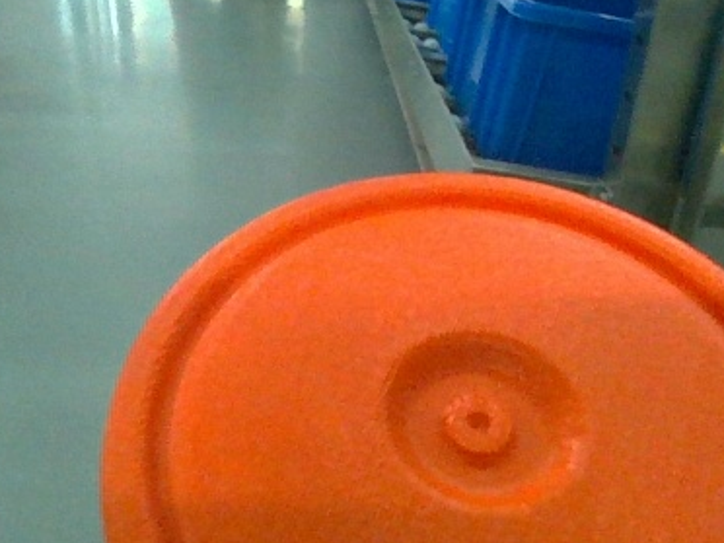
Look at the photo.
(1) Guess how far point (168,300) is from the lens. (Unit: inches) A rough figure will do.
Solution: 3 in.
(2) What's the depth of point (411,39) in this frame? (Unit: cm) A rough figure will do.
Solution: 129 cm.
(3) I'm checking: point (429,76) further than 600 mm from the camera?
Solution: Yes.
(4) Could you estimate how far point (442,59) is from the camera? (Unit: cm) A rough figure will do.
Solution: 120 cm.
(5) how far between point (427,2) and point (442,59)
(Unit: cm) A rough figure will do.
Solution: 50 cm.
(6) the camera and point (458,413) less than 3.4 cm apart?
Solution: No.
